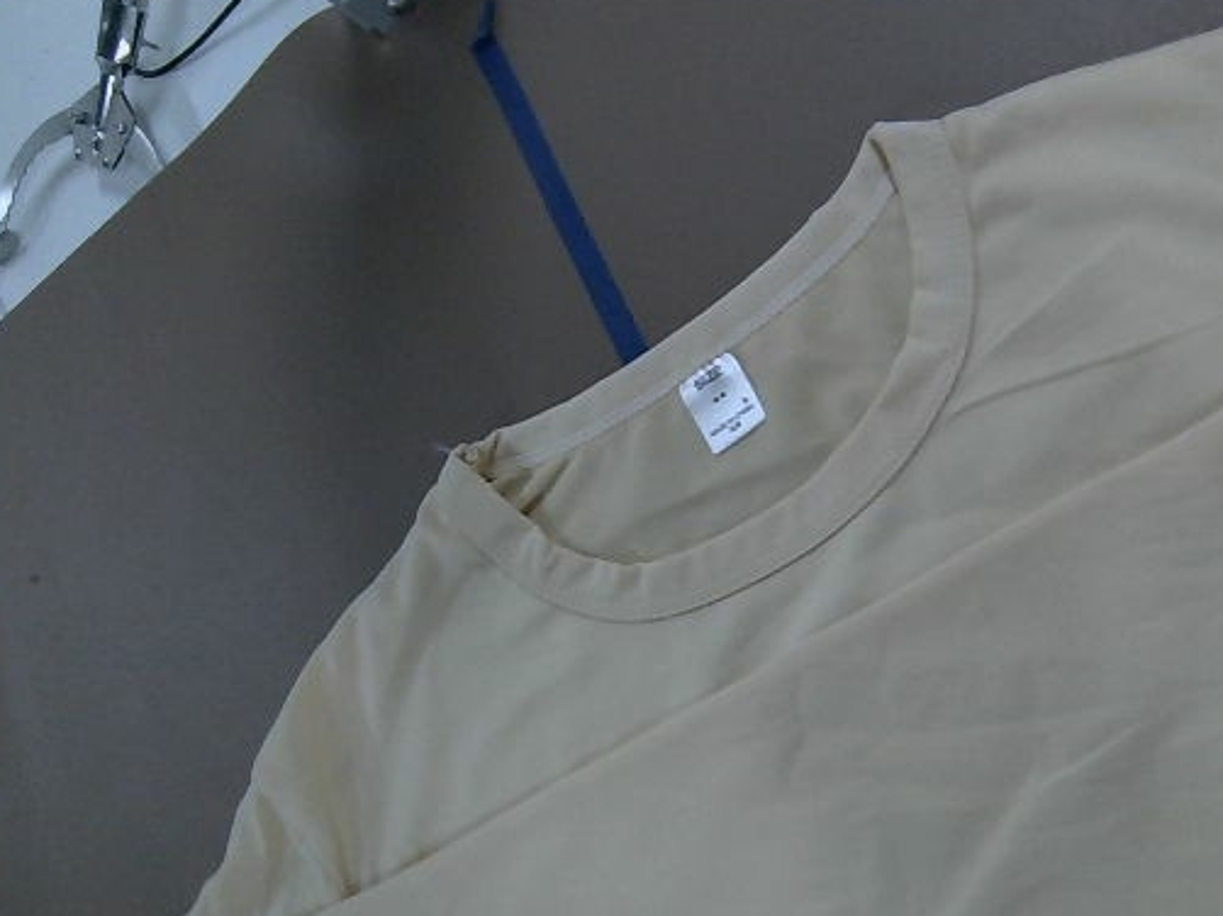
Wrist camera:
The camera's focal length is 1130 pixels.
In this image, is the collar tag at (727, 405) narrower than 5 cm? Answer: yes
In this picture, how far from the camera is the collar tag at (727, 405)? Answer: 34.3 cm
